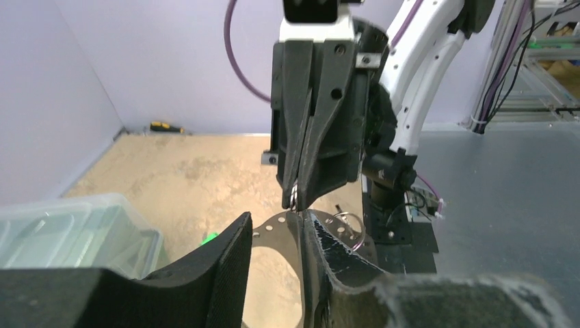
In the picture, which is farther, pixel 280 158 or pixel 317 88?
pixel 280 158

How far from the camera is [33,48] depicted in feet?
2.173

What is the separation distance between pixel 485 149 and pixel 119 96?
1.014 m

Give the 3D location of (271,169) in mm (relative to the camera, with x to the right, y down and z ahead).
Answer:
(-56, 6, 712)

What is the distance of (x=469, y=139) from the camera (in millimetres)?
724

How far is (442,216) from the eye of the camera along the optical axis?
556 mm

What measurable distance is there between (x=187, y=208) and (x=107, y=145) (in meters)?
0.429

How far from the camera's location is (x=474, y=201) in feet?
1.891

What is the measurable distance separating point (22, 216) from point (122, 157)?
47.3 cm

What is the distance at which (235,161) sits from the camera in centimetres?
74.6

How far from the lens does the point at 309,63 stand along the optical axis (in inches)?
7.79

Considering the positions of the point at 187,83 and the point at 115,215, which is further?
the point at 187,83

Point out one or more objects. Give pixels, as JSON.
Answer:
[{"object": "green key", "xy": [208, 238]}, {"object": "small wire ring", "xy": [293, 198]}]

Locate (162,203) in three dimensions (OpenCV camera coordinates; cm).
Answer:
(-29.6, 8.3, 65.6)

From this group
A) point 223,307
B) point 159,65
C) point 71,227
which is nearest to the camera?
point 223,307

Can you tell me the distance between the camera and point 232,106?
0.842m

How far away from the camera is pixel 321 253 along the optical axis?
0.298 feet

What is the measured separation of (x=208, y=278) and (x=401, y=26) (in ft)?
1.261
